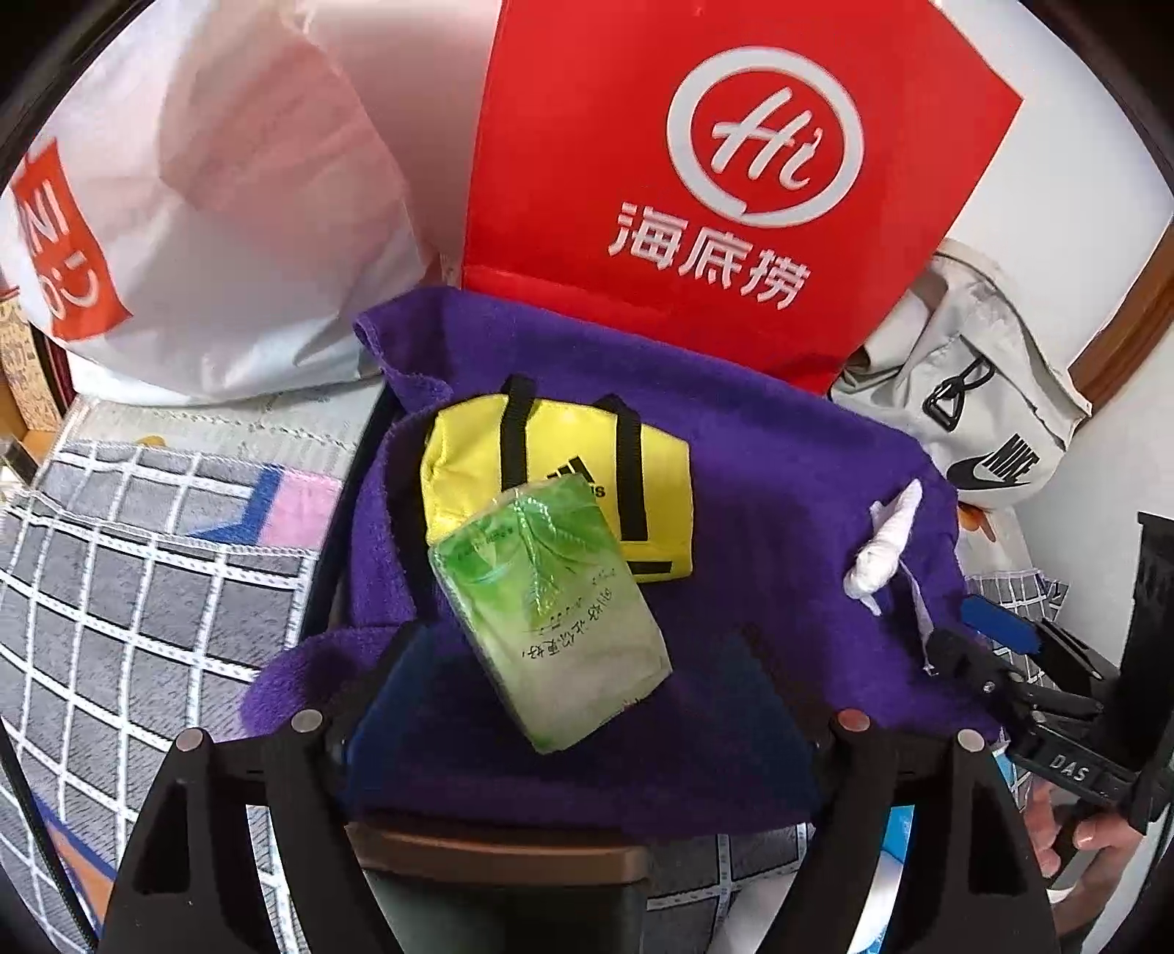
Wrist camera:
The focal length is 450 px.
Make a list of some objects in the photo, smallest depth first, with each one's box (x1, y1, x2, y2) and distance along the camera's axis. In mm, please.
green tissue pack: [429, 474, 671, 754], 130 mm
yellow bag: [420, 375, 693, 582], 163 mm
white twisted tissue: [843, 478, 923, 616], 191 mm
purple towel: [243, 288, 996, 836], 236 mm

